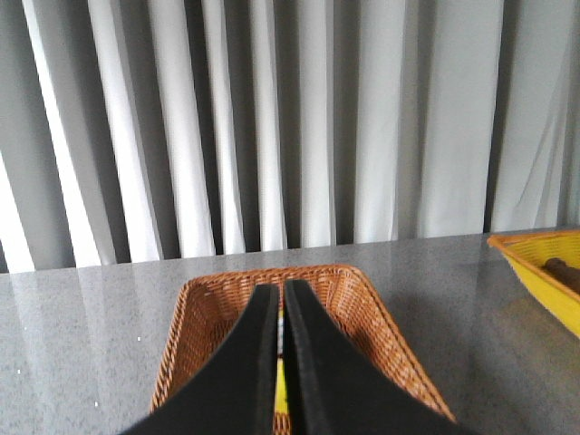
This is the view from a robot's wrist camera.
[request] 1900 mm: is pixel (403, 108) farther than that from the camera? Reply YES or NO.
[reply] NO
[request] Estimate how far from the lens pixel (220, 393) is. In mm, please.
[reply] 67
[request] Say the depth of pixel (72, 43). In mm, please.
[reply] 683
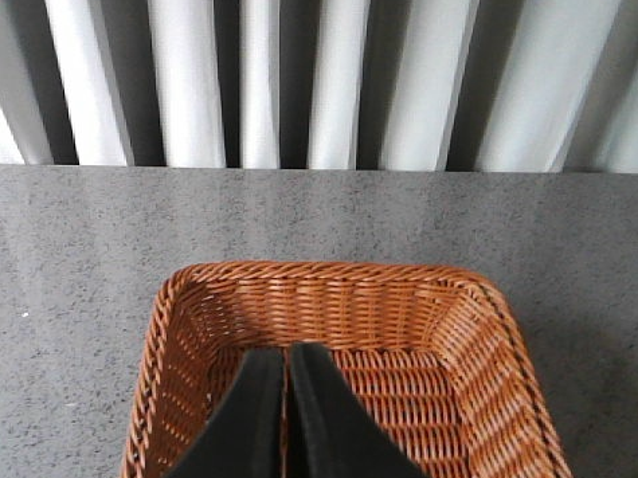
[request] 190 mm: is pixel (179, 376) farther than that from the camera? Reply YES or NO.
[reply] YES
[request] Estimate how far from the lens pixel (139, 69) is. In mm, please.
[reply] 627
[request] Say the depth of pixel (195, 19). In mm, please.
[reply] 566
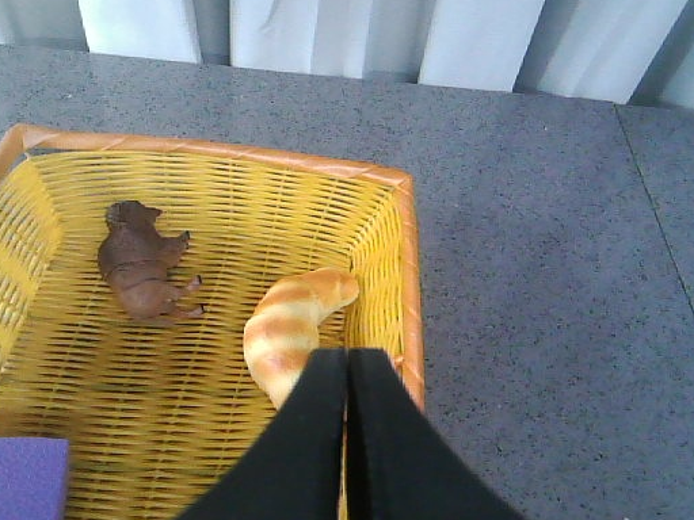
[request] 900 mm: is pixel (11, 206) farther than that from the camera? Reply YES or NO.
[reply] NO
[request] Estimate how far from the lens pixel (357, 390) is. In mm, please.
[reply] 96
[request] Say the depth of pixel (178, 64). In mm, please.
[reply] 622
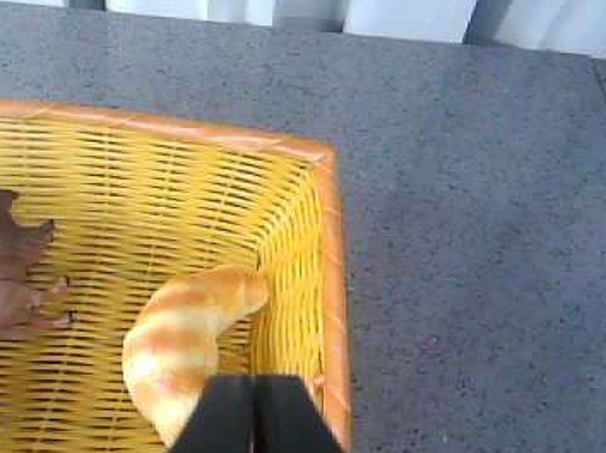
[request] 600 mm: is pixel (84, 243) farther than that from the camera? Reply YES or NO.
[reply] NO
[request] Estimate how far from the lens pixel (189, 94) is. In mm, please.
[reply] 592
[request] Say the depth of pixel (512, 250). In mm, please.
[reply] 557
